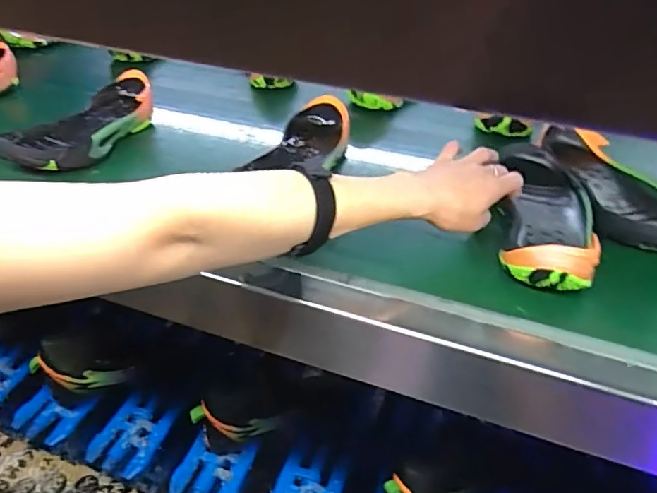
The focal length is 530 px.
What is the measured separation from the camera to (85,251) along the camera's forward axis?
0.947ft

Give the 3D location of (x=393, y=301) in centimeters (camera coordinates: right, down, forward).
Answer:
(5.8, 4.9, 48.0)

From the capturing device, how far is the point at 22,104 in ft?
2.638

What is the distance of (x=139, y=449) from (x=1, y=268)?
612 mm

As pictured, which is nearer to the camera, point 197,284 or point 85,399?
point 197,284

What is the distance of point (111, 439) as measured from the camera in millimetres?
787

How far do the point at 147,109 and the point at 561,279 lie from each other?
55.4 cm

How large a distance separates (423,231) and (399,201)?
0.410 feet

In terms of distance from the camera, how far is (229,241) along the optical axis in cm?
37.7

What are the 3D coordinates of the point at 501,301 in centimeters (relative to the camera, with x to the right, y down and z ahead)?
(15.9, 5.0, 50.0)

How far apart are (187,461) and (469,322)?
0.514 metres

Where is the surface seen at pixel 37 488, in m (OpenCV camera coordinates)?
(-0.388, 0.322, 0.682)

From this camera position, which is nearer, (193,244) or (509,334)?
(193,244)

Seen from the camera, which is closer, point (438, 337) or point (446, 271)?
point (438, 337)

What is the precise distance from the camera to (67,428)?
0.803m

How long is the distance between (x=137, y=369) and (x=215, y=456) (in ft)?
0.608

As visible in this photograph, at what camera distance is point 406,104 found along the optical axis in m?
0.812

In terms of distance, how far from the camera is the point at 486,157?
57.3 centimetres

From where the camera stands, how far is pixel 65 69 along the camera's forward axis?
97.6 cm

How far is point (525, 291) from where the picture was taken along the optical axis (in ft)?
1.659

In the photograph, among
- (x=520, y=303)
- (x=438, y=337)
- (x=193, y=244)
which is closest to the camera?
(x=193, y=244)

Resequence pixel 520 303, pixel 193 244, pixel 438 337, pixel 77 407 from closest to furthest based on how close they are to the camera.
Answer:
pixel 193 244 → pixel 438 337 → pixel 520 303 → pixel 77 407

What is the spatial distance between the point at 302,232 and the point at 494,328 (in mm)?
186
